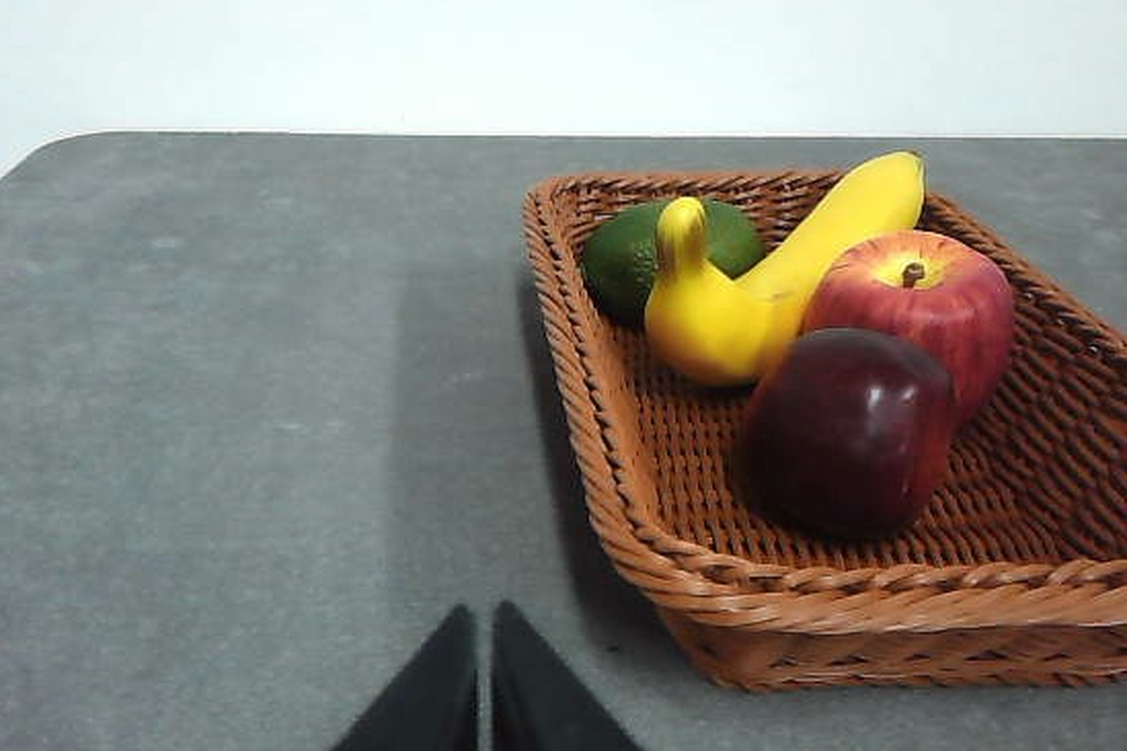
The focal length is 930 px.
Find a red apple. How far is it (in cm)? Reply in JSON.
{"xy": [910, 304], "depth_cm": 31.4}
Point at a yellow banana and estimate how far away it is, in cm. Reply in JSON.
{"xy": [779, 275], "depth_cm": 36.6}
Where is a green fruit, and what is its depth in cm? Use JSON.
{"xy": [625, 253], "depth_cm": 40.4}
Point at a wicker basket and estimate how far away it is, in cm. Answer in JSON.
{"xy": [637, 511], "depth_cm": 23.0}
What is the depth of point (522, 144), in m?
0.69
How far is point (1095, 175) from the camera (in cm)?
65.6
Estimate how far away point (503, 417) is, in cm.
38.1
